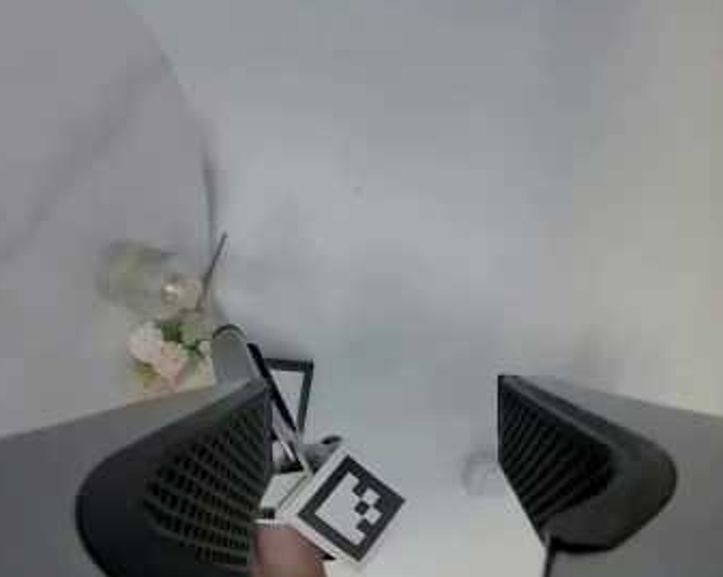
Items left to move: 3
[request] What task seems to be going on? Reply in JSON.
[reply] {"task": "unclear; an open gripper is held over a pale surface", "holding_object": false}
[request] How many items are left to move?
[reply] 3 items
[request] Camera-to-bottle at (138, 279) range? No need to be exact. Don't use digits.
[reply] fourteen inches
[request] Where along the depth axis is the surface at (176, 363), counting from the camera? No need to be exact. Don't use digits.
[reply] fourteen inches
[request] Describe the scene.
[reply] An open gripper with dark, textured pads is seen over a mostly bare, pale surface. On the left are a clear glass container and some pale pink and white flowers with green leaves. Near the bottom is a square black-and-white marker, with a dark-edged frame-like object behind it.
